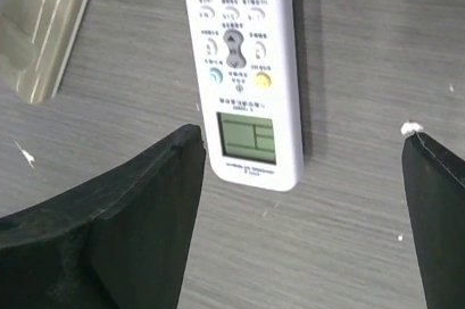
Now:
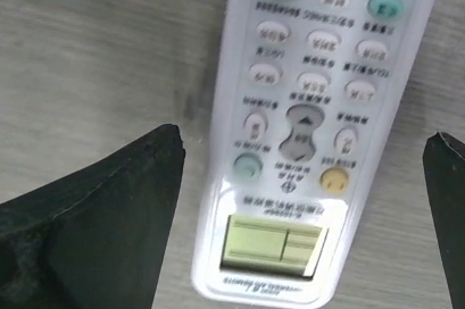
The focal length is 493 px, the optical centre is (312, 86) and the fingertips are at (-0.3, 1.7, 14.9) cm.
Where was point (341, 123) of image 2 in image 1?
[253, 40]
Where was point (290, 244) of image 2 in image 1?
[258, 136]
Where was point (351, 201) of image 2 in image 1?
[282, 97]
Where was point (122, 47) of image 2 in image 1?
[164, 20]
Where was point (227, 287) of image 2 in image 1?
[231, 170]
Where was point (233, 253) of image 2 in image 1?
[229, 145]
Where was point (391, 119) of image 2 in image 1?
[283, 34]
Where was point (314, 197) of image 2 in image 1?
[256, 94]
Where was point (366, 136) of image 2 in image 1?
[270, 47]
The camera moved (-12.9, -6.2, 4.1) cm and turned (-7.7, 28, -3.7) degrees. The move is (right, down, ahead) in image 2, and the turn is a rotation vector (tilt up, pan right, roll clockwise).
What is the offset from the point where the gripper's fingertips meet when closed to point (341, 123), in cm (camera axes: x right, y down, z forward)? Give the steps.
Same point in image 1: (253, 40)
Lens distortion: small
Corrected for the turn = (253, 40) rotated by (7.7, -28, 3.7) degrees = (-30, -61)
Shift in x = -30 - 341 = -371 px
Pixels from centre = -30 - 312 = -342 px
Depth = (focal length × move right - pixels from centre × move ahead) / shift = (493 × (-12.9) - (-342) × 4.1) / (-371) = (-6359.7 - (-1402.2)) / (-371) = -4957.5 / (-371) = 13.4 cm
Right of the camera = (x - centre x) × depth / focal length = (341 - 312) × 13.4 / 493 = 0.8 cm
Down from the camera = (y - centre y) × depth / focal length = (123 - 86) × 13.4 / 493 = 1.0 cm
Offset = (right, down, depth) - fingertips = (0.8, 1.0, 13.4) - (-0.3, 1.7, 14.9) = (1.1, -0.7, -1.5) cm
Between the fingers? maybe
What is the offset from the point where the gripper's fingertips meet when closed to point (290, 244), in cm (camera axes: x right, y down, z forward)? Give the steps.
Same point in image 1: (258, 136)
Lens distortion: small
Corrected for the turn = (258, 136) rotated by (7.7, -28, 3.7) degrees = (-25, 58)
Shift in x = -25 - 290 = -315 px
Pixels from centre = -25 - 312 = -337 px
Depth = (focal length × move right - pixels from centre × move ahead) / shift = (493 × (-12.9) - (-337) × 4.1) / (-315) = (-6359.7 - (-1381.7)) / (-315) = -4978 / (-315) = 15.8 cm
Right of the camera = (x - centre x) × depth / focal length = (290 - 312) × 15.8 / 493 = -0.7 cm
Down from the camera = (y - centre y) × depth / focal length = (244 - 86) × 15.8 / 493 = 5.1 cm
Offset = (right, down, depth) - fingertips = (-0.7, 5.1, 15.8) - (-0.3, 1.7, 14.9) = (-0.4, 3.4, 0.9) cm
Between the fingers? no
